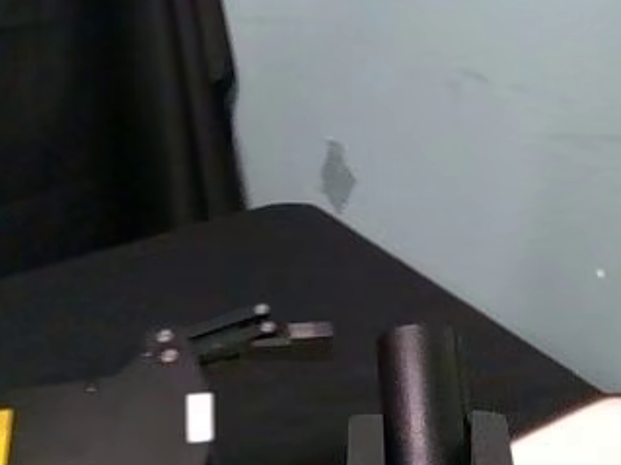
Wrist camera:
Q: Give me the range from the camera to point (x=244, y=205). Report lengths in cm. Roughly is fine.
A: 95 centimetres
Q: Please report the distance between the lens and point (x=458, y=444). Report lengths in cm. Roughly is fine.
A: 16 centimetres
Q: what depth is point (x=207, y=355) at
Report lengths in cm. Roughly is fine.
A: 32 centimetres
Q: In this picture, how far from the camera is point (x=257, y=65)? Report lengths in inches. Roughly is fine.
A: 32 inches
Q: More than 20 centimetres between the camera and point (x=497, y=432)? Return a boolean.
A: False
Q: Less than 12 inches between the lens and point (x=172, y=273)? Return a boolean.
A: False
